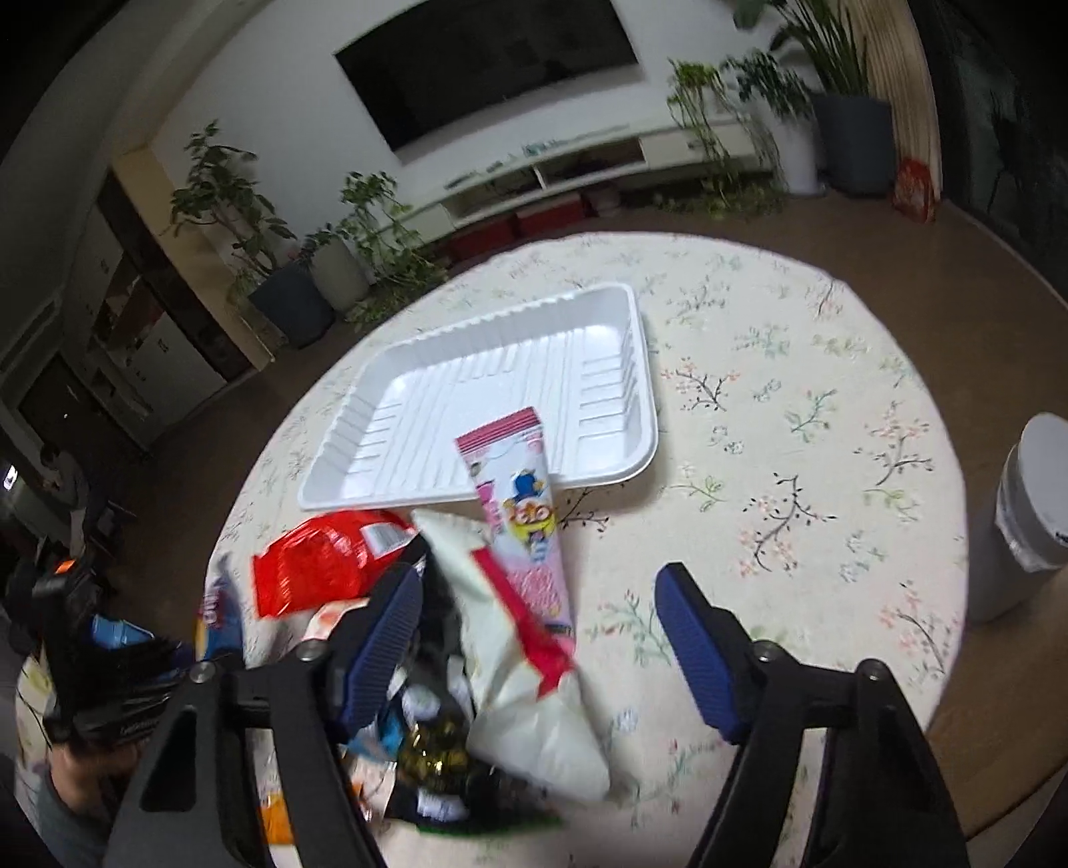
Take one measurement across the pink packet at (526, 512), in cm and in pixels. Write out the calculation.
Real size ≈ 11.5 cm
Endpoints: (495, 421), (572, 644)
Apparent size = √((572 - 495)² + (644 - 421)²) = 236 px
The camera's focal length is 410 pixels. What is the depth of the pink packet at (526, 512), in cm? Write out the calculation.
Depth = focal length × real size / apparent size = 410 × 11.5 / 236 = 20.0 cm
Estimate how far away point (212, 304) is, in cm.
203.7
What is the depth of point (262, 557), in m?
0.217
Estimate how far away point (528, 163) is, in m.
1.530
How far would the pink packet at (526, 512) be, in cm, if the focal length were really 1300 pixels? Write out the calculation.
Depth = focal length × real size / apparent size = 1300 × 11.5 / 236 = 63.3 cm
